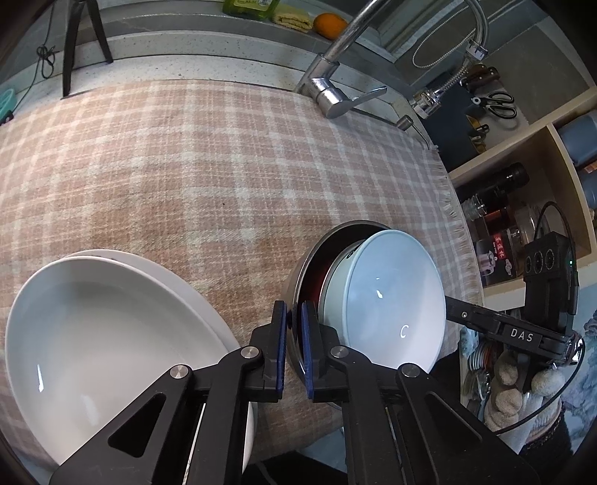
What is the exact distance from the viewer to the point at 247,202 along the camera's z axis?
0.665ft

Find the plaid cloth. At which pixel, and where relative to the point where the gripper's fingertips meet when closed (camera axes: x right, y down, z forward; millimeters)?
(224, 167), offset (-66, -110, 70)

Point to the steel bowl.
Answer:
(299,276)

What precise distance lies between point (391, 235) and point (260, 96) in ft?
0.80

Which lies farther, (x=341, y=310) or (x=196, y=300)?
(x=196, y=300)

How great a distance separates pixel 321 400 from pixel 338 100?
32.4cm

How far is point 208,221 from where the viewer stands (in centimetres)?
18.1

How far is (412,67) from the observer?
0.42 metres

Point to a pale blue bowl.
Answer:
(395, 298)

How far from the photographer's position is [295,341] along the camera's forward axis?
119 mm

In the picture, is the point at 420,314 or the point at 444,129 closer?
the point at 420,314

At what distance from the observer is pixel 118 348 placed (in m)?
0.11

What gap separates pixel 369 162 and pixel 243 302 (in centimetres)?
26.2

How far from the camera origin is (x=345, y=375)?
0.07 metres

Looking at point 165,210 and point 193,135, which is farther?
point 193,135

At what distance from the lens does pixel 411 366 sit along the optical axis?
0.213 feet

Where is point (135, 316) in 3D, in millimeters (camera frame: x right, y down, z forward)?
(-98, 43, 111)

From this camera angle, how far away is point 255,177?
0.700 ft

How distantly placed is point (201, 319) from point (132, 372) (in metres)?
0.07

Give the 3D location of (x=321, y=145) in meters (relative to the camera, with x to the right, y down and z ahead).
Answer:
(0.034, -0.130, 0.270)
